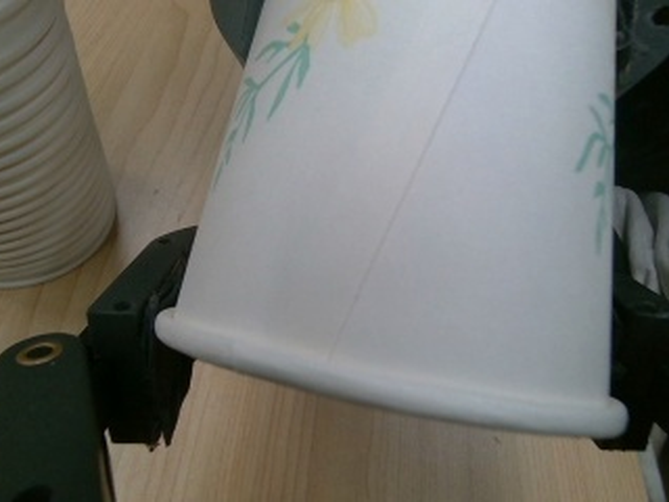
Prompt: Please tell me whether the spot at (141, 436) or the spot at (65, 67) is farther from the camera.
Response: spot at (65, 67)

Prompt: What is the depth value of the spot at (423, 480)? I need it in inches. Roughly is fine. Digits only.
Response: 7

Prompt: What's the depth to the spot at (74, 122)? I need it in inches. Roughly is fine. Digits only.
Response: 5

Prompt: In the actual world, the spot at (65, 67) is how far from the spot at (494, 463)? I need it in inches. Roughly is fine. Digits only.
Response: 8

Prompt: What's the z-distance of the spot at (80, 298) from the camera? I need it in inches. Roughly is fine. Digits only.
Response: 7

Prompt: depth from camera for the spot at (494, 463)
I need it in inches. Roughly is fine. Digits only.
Response: 7

Prompt: depth of the spot at (364, 461)
I need it in inches. Roughly is fine. Digits only.
Response: 7

